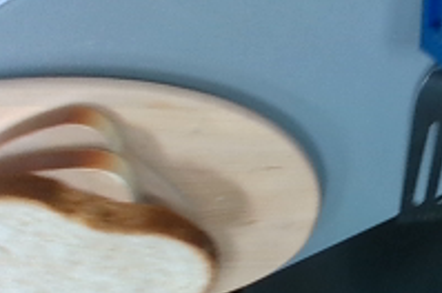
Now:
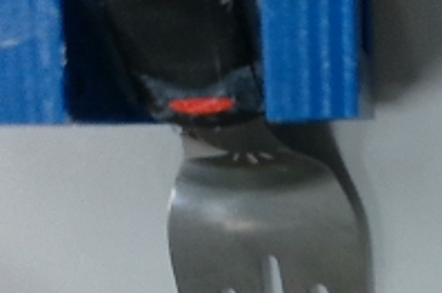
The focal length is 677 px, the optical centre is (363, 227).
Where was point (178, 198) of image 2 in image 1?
[428, 78]
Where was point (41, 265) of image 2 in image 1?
[341, 110]
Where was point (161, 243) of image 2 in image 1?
[405, 99]
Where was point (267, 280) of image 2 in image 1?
out of view
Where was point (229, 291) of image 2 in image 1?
[434, 123]
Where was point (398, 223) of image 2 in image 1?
out of view
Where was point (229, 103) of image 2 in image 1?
out of view
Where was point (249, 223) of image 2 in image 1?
out of view
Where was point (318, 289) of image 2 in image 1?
out of view
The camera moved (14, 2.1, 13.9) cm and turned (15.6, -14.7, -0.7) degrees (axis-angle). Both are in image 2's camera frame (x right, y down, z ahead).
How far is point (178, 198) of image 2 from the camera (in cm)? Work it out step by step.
Same point in image 1: (428, 78)
Lens distortion: small
Without the rotation = (428, 78) rotated by (-15.6, 14.7, 0.7) degrees = (610, 264)
Parallax in x = 610 − 178 = 432 px
Pixels from centre = 610 − 363 = 247 px
Depth = (focal length × move right − pixels from centre × move ahead) ÷ parallax = (677 × 14 − 247 × 13.9) ÷ 432 = (9478 − 3433.3) ÷ 432 = 6044.7 ÷ 432 = 14.0 cm
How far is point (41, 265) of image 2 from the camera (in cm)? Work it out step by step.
Same point in image 1: (341, 110)
Lens distortion: small
Without the rotation = (341, 110) rotated by (-15.6, 14.7, 0.7) degrees = (518, 297)
Parallax in x = 518 − 41 = 477 px
Pixels from centre = 518 − 363 = 155 px
Depth = (focal length × move right − pixels from centre × move ahead) ÷ parallax = (677 × 14 − 155 × 13.9) ÷ 477 = (9478 − 2154.5) ÷ 477 = 7323.5 ÷ 477 = 15.4 cm
